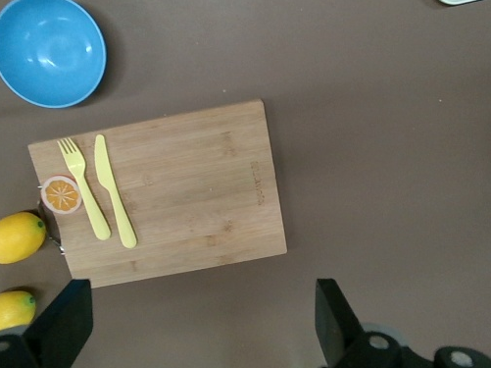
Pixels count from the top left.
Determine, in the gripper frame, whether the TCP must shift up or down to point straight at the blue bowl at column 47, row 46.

up

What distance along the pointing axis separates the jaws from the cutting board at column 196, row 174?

14.9 in

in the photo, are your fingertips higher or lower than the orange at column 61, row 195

lower

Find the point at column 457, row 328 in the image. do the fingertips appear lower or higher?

higher

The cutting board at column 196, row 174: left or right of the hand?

left

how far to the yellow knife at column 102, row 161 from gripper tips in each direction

left: 6.6 in, up: 0.2 in and forward: 14.5 in

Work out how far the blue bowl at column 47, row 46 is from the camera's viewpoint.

19.4 in

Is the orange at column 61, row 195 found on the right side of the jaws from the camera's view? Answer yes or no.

no

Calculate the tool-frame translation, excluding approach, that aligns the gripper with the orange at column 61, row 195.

left: 9.0 in and down: 1.8 in

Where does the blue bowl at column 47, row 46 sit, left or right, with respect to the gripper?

left

